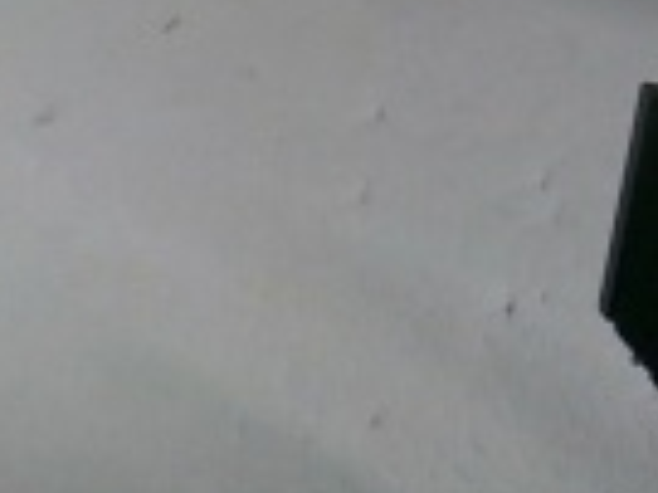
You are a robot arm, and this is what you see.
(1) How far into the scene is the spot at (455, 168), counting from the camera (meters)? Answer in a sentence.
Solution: Along the camera's viewing axis, the spot at (455, 168) is 0.173m out.
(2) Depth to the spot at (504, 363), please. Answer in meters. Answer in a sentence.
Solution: The estimated depth of the spot at (504, 363) from the camera is 0.149m.
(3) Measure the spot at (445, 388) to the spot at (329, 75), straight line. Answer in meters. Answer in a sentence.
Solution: Measured point to point, the spot at (445, 388) and the spot at (329, 75) are 0.064m apart.
